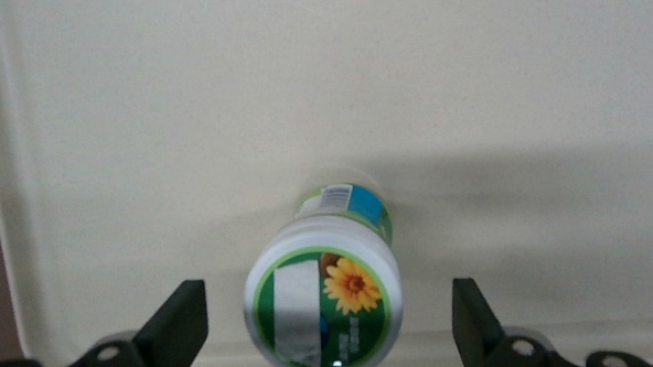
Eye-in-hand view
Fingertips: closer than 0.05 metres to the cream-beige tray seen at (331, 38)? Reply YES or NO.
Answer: NO
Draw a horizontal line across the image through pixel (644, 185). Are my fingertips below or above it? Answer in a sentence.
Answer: In the image, the fingertips are below pixel (644, 185).
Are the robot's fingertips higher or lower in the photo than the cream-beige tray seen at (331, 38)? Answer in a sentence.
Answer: In the photo, the robot's fingertips appear lower than the cream-beige tray seen at (331, 38).
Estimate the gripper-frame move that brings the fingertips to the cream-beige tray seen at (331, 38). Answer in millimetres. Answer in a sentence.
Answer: Using the gripper's own axes, the move from the fingertips to the cream-beige tray seen at (331, 38) is 4 millimetres left, 95 millimetres up and 71 millimetres forward.
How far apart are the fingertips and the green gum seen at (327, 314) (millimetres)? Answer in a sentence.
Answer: Measured at the fingertips, my distance to the green gum seen at (327, 314) is 13 millimetres.
